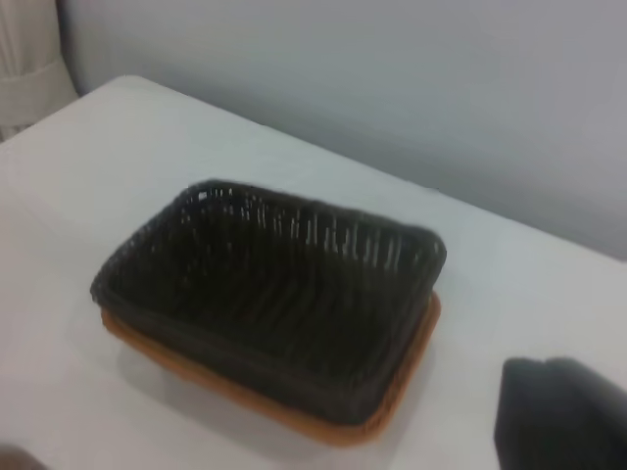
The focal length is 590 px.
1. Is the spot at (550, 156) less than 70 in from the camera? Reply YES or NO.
YES.
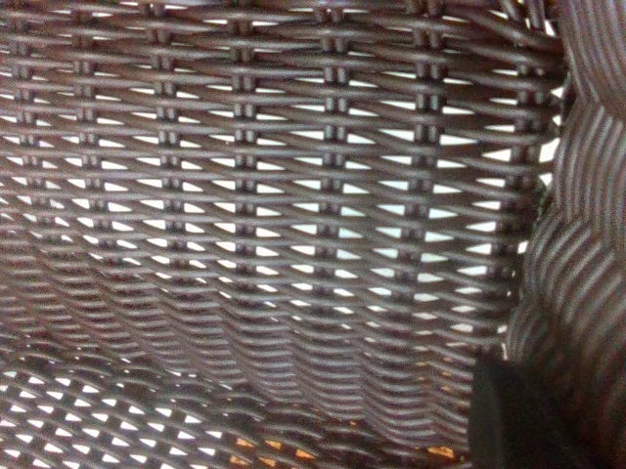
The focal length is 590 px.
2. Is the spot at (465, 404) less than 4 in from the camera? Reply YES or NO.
NO.
